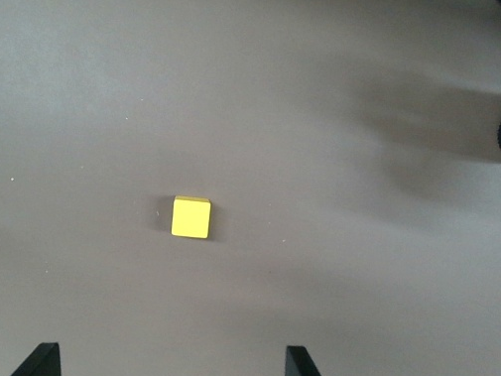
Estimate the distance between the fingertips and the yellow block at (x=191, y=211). Around 360 millimeters.
